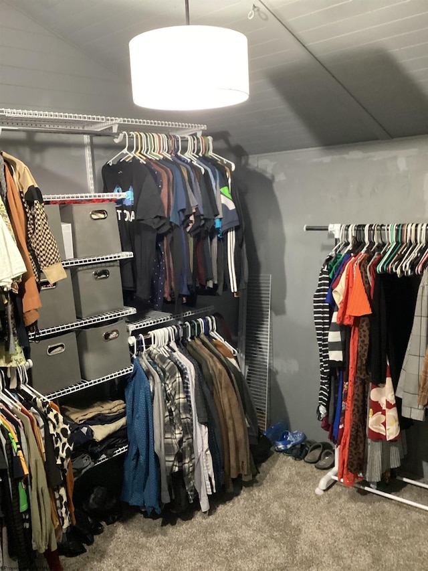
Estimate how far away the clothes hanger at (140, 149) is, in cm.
272.5
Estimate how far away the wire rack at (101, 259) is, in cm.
246.1
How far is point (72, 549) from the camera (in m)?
2.412
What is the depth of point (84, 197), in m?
2.453
